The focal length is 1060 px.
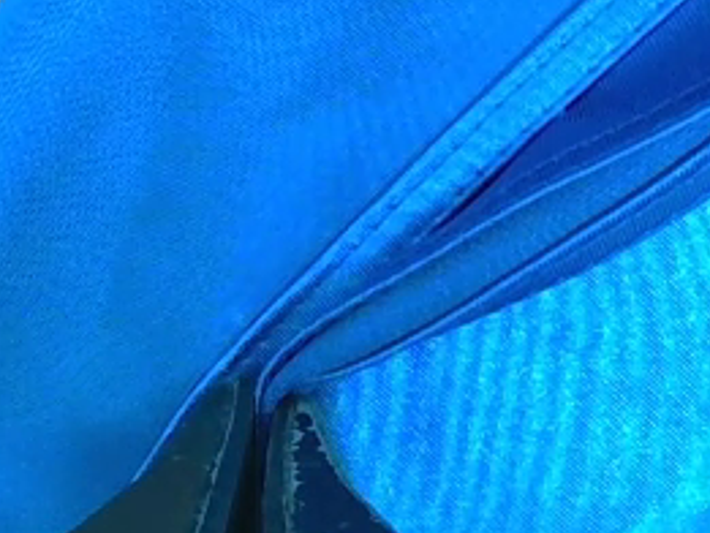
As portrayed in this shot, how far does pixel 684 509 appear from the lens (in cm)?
15.0

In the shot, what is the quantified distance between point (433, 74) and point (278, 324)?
0.128 feet

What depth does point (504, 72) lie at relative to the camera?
0.446ft

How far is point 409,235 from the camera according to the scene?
0.140m

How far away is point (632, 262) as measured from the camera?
0.142 metres

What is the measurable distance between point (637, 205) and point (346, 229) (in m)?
0.038

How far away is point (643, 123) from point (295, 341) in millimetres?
53

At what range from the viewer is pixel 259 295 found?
143mm

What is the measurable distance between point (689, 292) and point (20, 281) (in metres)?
0.090

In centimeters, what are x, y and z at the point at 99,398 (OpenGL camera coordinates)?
(-3.5, -1.8, -14.6)

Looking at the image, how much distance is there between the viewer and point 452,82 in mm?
137

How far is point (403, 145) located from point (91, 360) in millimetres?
52

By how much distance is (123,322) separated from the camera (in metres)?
0.144

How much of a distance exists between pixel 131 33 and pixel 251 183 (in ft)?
0.081

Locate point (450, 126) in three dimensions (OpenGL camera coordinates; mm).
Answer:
(12, 18, -137)

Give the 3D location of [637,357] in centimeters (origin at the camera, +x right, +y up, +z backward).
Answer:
(3.8, -1.2, -14.5)

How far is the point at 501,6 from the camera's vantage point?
13.4 centimetres

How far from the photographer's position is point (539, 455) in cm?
14.8
